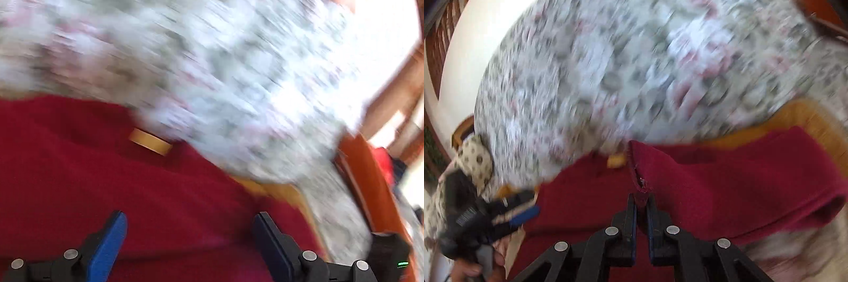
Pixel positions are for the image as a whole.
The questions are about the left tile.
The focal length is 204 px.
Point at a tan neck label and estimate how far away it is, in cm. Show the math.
Location: (150, 141)
Endpoints: (131, 132), (169, 151)
Size in pixels = √((169 − 131)² + (151 − 132)²) = 42 px
Real size ≈ 6.0 cm
Depth = focal length × real size / size in pixels = 204 × 6.0 / 42 = 29.1 cm
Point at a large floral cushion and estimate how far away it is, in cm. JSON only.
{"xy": [192, 49], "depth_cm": 24.0}
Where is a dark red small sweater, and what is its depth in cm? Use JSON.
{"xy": [93, 193], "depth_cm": 17.5}
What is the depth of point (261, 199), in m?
0.355
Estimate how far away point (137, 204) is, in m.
0.202
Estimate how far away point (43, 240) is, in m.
0.113
